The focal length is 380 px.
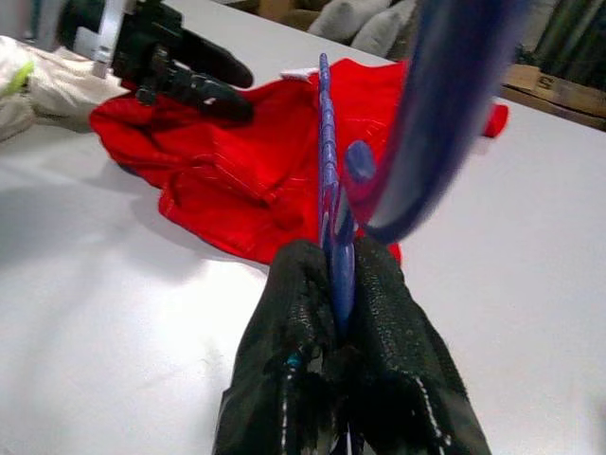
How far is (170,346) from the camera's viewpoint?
7.78 inches

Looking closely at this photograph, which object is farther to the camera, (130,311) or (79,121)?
(79,121)

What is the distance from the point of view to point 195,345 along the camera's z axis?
200 millimetres

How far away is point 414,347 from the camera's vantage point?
59 millimetres

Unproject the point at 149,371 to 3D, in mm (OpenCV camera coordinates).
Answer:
(-75, 71, 186)

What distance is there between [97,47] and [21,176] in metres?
0.11

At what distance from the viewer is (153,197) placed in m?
0.28

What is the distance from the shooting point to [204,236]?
25.4 cm

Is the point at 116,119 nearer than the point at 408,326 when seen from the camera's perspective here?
No

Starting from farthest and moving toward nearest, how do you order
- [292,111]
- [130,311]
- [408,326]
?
[292,111], [130,311], [408,326]

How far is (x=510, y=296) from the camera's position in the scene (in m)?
0.26

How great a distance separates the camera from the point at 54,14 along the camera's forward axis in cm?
22.7

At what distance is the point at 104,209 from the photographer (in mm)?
266

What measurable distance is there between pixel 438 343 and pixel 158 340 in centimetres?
17.2

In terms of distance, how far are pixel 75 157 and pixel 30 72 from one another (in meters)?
0.09

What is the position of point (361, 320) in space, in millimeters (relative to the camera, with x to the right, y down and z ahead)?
(10, 16, 65)

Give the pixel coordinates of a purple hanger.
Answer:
[327, 142]

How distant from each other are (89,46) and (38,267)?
141 mm
